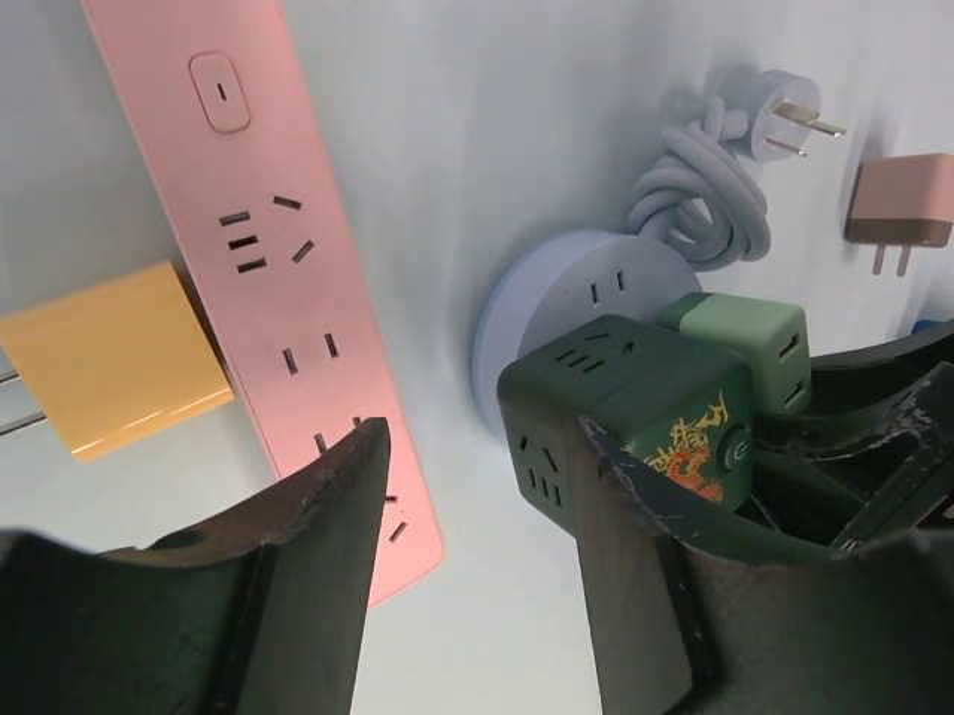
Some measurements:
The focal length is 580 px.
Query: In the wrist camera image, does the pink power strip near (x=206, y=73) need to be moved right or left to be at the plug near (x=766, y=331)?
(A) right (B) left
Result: (A)
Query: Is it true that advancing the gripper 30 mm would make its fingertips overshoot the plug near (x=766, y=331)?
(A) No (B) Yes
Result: (A)
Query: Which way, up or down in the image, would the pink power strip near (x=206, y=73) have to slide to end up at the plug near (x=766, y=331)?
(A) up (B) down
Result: (B)
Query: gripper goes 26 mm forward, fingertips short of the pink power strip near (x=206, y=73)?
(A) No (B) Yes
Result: (B)
